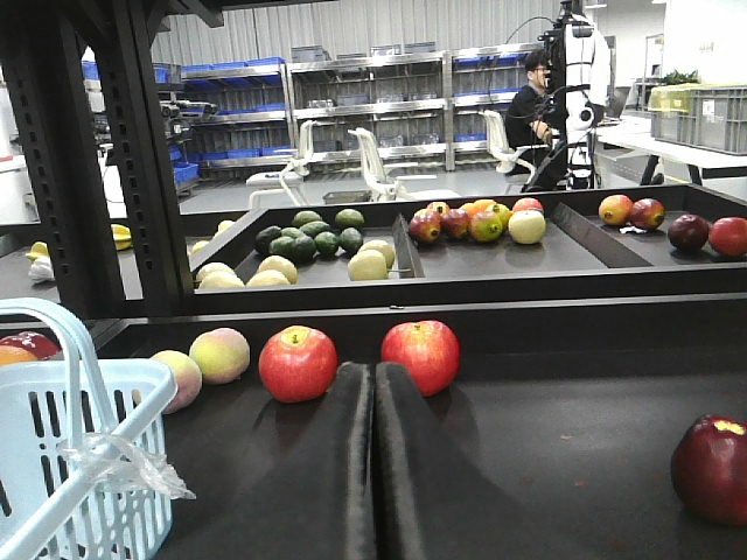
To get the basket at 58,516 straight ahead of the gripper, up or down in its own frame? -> Down.
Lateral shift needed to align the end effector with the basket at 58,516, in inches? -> Left 7.1 inches.
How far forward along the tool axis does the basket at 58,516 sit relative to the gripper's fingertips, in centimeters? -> 16.4 centimeters.
